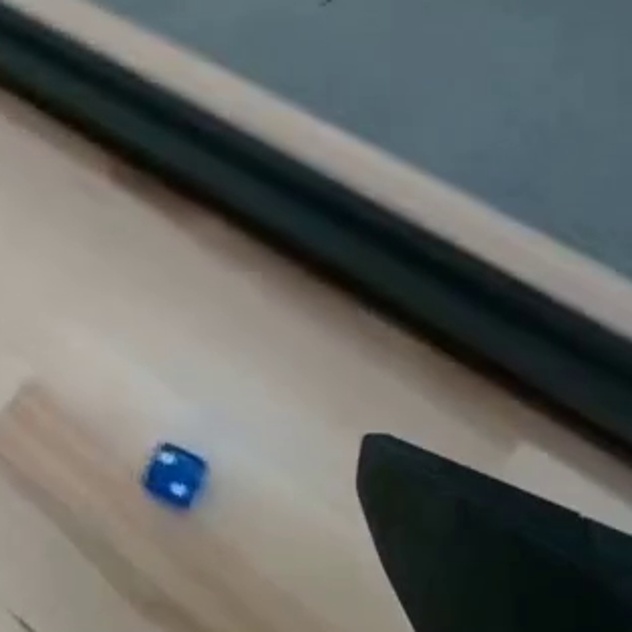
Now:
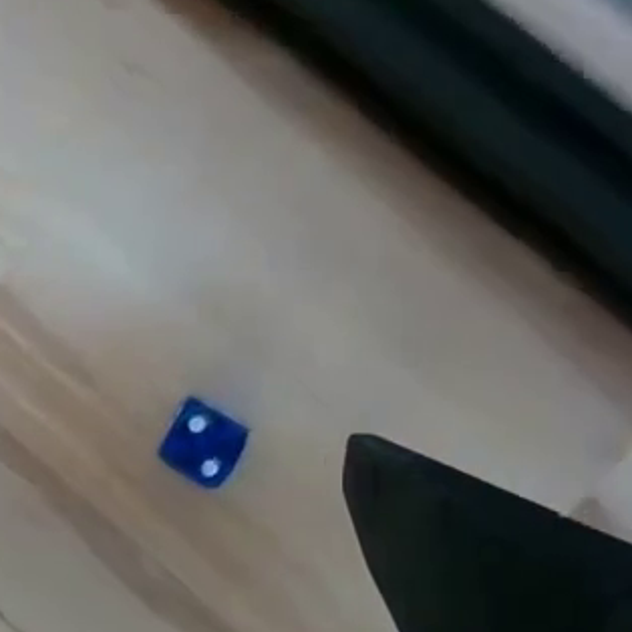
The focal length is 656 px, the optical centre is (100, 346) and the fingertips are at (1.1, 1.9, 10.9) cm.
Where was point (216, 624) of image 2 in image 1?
[198, 629]
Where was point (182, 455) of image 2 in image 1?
[159, 485]
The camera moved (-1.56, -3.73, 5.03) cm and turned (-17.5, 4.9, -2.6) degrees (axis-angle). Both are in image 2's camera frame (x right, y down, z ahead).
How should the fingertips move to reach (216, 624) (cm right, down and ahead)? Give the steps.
Same point in image 1: (198, 629)
Lens distortion: small
Without the rotation = (198, 629) rotated by (17.5, -4.9, 2.6) degrees = (128, 414)
Parallax in y = 414 - 624 = -210 px
Pixels from centre = 414 - 346 = 68 px
Depth = (focal length × move down - pixels from centre × move ahead) / parallax = (656 × (-3.73) - 68 × 5.03) / (-210) = (-2446.88 - 342.04) / (-210) = -2788.92 / (-210) = 13.3 cm
Right of the camera = (x - centre x) × depth / focal length = (216 - 100) × 13.3 / 656 = 2.4 cm
Down from the camera = (y - centre y) × depth / focal length = (624 - 346) × 13.3 / 656 = 5.6 cm
Offset = (right, down, depth) - fingertips = (2.4, 5.6, 13.3) - (1.1, 1.9, 10.9) = (1.3, 3.7, 2.4) cm
Is that point where the fingertips would close? no
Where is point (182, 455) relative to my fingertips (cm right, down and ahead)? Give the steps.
Same point in image 1: (159, 485)
Lens distortion: small
Without the rotation = (159, 485) rotated by (17.5, -4.9, 2.6) degrees = (100, 283)
Parallax in y = 283 - 455 = -172 px
Pixels from centre = 283 - 346 = -63 px
Depth = (focal length × move down - pixels from centre × move ahead) / parallax = (656 × (-3.73) - (-63) × 5.03) / (-172) = (-2446.88 - (-316.89)) / (-172) = -2129.99 / (-172) = 12.4 cm
Right of the camera = (x - centre x) × depth / focal length = (182 - 100) × 12.4 / 656 = 1.6 cm
Down from the camera = (y - centre y) × depth / focal length = (455 - 346) × 12.4 / 656 = 2.1 cm
Offset = (right, down, depth) - fingertips = (1.6, 2.1, 12.4) - (1.1, 1.9, 10.9) = (0.5, 0.2, 1.5) cm
Is that point where the fingertips would close? maybe
